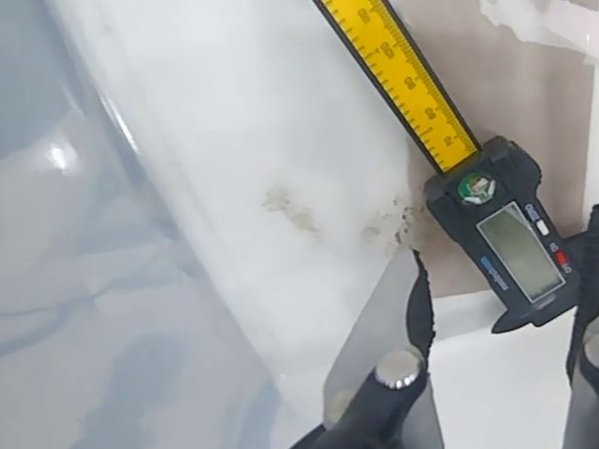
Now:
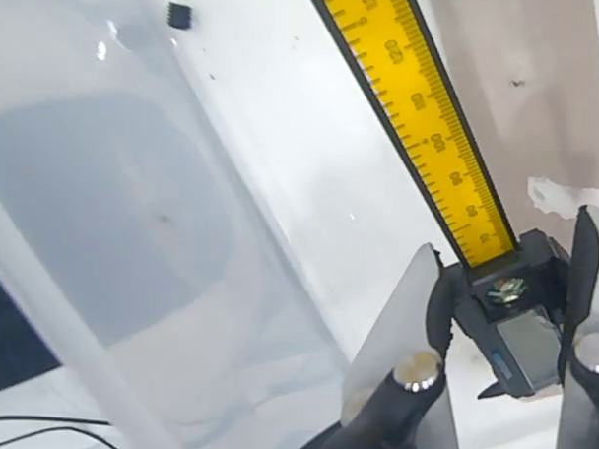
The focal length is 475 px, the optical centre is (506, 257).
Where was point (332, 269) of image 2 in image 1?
[149, 61]
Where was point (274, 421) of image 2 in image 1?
[11, 282]
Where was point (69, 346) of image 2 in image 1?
out of view
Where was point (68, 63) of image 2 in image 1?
out of view
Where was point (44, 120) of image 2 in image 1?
out of view
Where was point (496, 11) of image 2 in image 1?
out of view
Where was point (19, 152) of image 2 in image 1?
out of view
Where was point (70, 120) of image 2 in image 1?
out of view
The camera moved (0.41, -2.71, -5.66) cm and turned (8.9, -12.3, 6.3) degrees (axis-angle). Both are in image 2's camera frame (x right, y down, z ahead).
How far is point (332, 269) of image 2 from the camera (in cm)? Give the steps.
Match in image 1: (149, 61)
Lens distortion: too large to triangulate
Depth by eye ≈ 19.9 cm
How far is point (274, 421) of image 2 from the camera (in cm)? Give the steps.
Match in image 1: (11, 282)
Lens distortion: too large to triangulate
Depth by eye ≈ 16.0 cm
